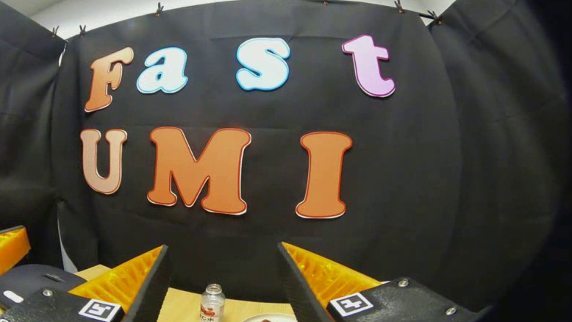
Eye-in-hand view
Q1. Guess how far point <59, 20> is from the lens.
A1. Point <59, 20> sits about 74.4 centimetres away.

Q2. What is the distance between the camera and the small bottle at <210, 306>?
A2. Roughly 47.4 centimetres.

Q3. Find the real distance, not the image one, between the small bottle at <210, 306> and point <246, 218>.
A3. That's roughly 35.5 centimetres.

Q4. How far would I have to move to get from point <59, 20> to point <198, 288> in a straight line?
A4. 207.6 centimetres

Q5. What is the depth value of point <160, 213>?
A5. I'd estimate 75.8 centimetres.

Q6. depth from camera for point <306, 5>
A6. Roughly 79.7 centimetres.

